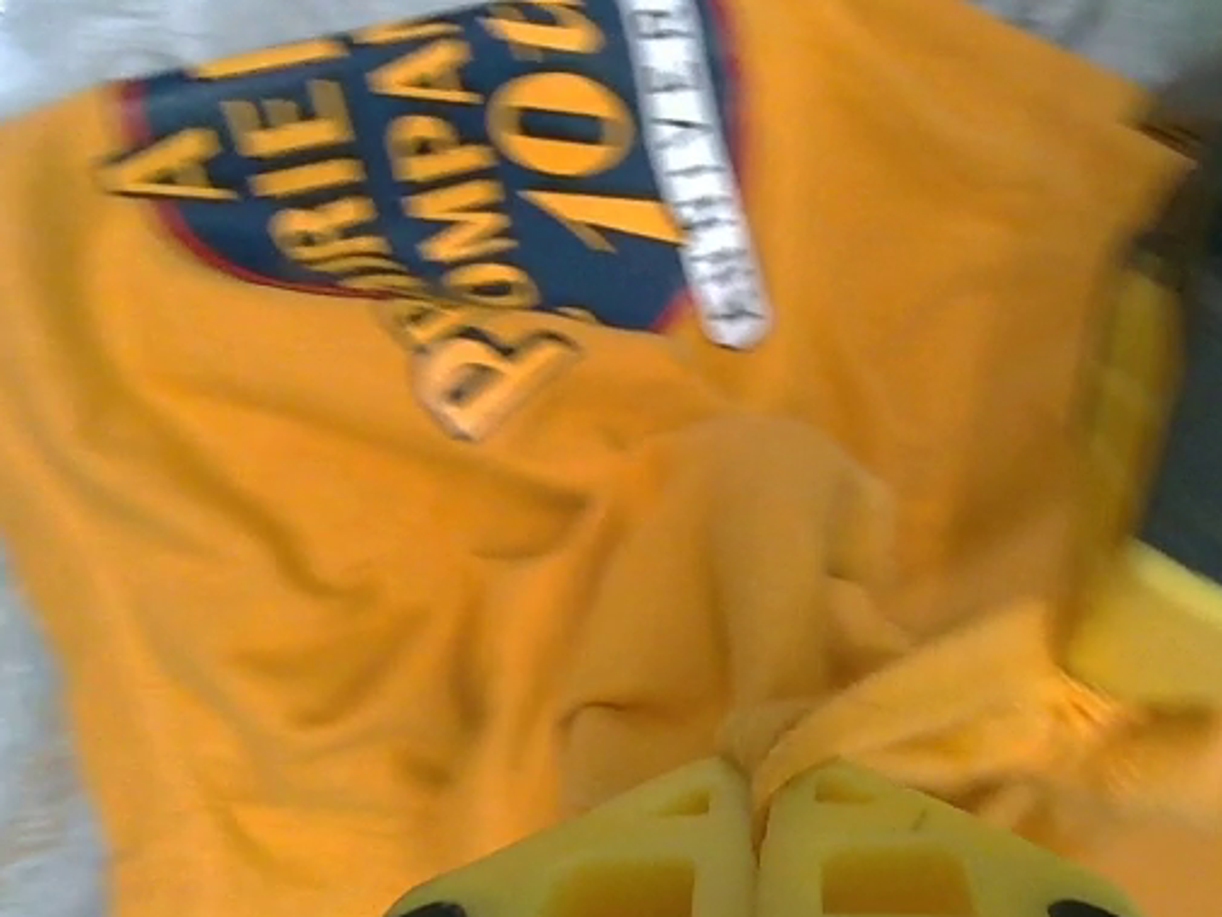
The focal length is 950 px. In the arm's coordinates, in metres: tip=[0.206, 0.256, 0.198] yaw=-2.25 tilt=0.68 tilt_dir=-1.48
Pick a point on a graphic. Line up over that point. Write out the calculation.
Graphic: pixel (475, 175)
Where the gripper would land: (440, 609)
Error right in the picture ≈ 0.016 m
Error up in the picture ≈ 0.109 m
Picture right, in the arm's axes = (cos(yaw), sin(yaw)) = (cos(-2.25), sin(-2.25)) = (-0.628, -0.778)
Picture up, in the arm's axes = (-sin(yaw), cos(yaw)) = (0.778, -0.628)
Move = error right × picture right + error up × picture up = 0.016 × (-0.628, -0.778) + 0.109 × (0.778, -0.628) = (0.075, -0.081) m
New position = tip + move = (0.206, 0.256) + (0.075, -0.081) = (0.281, 0.175) m
Length of the move = √(0.075² + (-0.081)²) = 0.110 m
Lined up before moving (within 0.02 m)? 0.110 ≥ 0.02, so no
